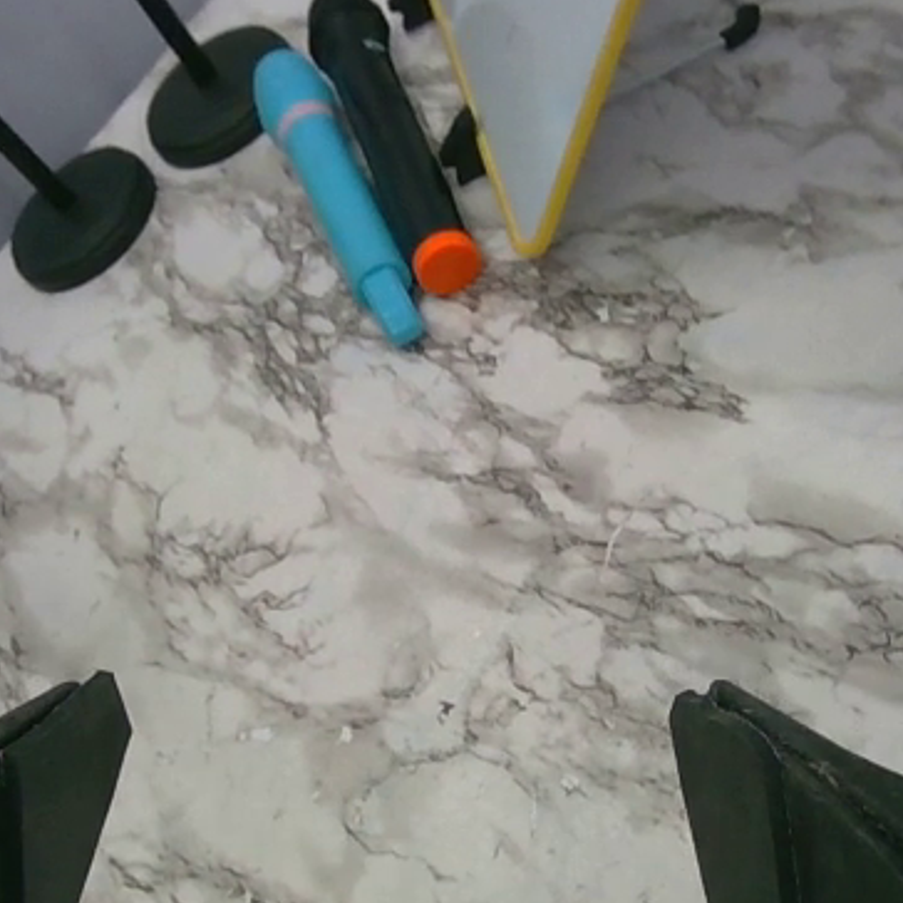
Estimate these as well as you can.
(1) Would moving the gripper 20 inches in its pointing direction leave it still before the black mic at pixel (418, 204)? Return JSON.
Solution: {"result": false}
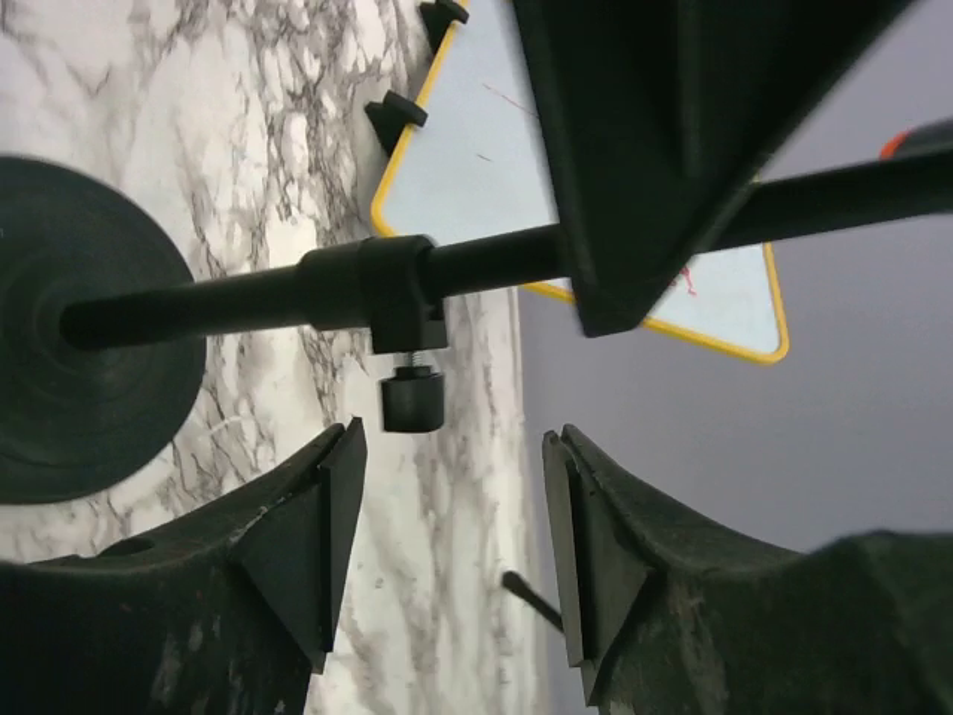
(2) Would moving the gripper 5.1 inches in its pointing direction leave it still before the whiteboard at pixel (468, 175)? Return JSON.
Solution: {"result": true}
